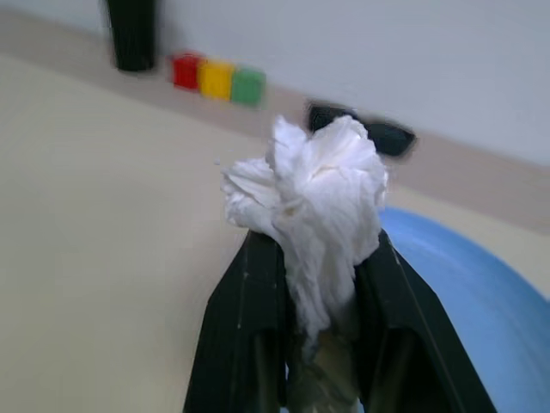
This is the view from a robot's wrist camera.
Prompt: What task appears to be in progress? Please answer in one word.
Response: Cleaning

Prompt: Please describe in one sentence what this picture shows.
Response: A dark two-fingered gripper holds a crumpled white tissue above a pale surface, with a blue round object, three coloured blocks and some dark items in the background.

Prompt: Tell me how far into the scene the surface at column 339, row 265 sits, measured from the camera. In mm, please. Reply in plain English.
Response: In camera coordinates, the surface at column 339, row 265 has a depth of 64 millimeters.

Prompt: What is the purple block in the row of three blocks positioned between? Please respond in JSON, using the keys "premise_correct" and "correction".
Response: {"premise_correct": false, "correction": "There is no purple block in the row; the middle block is yellow, between a red block and a green block."}

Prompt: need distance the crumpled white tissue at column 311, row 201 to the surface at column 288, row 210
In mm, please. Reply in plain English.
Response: Measured point to point, the crumpled white tissue at column 311, row 201 and the surface at column 288, row 210 are 6 millimeters apart.

